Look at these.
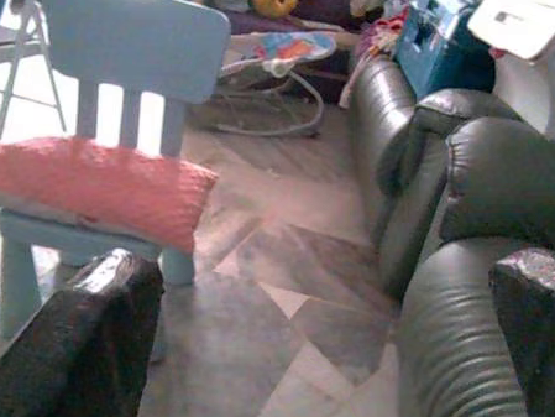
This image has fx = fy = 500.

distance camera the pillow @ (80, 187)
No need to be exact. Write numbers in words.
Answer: eight hundred eighty-eight millimetres
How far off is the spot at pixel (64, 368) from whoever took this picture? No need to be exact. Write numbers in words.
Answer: sixty-three millimetres
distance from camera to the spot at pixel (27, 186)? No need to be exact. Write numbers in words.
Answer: eight hundred seventy-four millimetres
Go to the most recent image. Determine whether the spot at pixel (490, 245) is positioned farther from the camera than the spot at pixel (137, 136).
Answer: no
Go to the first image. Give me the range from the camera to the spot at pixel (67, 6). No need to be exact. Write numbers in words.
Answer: nine hundred seventy-six millimetres
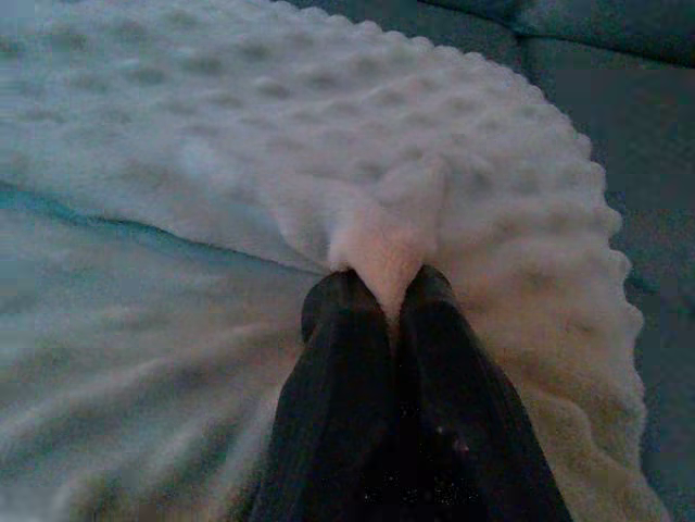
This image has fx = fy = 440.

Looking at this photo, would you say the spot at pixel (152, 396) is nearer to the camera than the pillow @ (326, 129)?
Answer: yes
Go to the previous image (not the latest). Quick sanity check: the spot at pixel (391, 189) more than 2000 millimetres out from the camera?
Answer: no
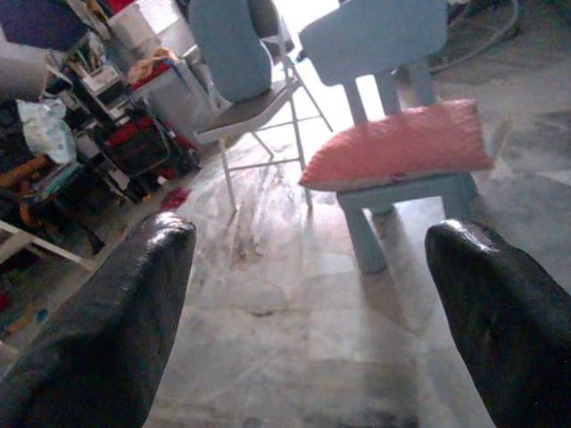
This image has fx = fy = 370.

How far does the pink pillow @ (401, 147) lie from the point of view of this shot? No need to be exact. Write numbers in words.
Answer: eight hundred twenty-three millimetres
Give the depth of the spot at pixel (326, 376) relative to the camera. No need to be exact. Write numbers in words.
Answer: eight hundred eighty-five millimetres
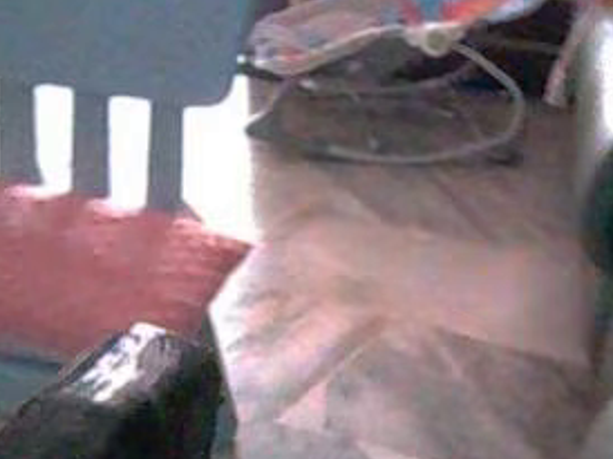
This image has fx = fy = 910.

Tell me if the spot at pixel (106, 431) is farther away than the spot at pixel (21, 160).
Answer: no
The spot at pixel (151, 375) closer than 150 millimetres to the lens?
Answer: yes
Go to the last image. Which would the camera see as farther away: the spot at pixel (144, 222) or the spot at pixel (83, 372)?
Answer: the spot at pixel (144, 222)
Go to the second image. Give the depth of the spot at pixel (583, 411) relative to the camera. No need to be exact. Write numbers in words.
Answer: ninety millimetres
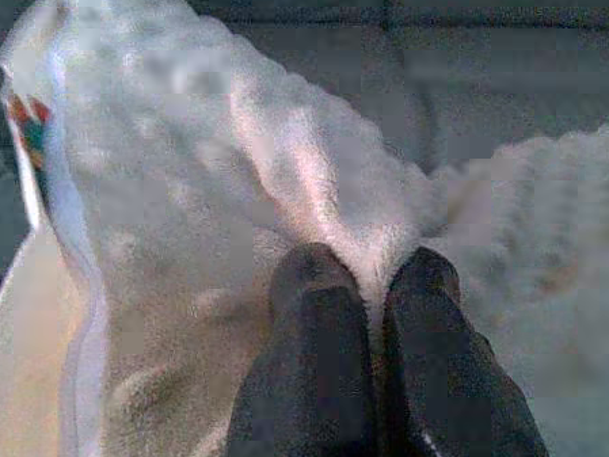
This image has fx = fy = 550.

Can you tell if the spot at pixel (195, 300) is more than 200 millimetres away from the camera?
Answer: no
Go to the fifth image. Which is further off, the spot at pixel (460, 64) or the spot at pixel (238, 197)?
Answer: the spot at pixel (460, 64)
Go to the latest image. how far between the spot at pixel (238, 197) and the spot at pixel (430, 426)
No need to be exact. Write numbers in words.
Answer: sixty-nine millimetres
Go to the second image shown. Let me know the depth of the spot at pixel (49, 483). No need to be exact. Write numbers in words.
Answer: sixty-six millimetres
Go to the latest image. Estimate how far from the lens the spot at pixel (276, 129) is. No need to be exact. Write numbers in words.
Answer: one hundred twenty-five millimetres
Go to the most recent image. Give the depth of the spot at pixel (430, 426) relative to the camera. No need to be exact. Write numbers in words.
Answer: fifty-eight millimetres
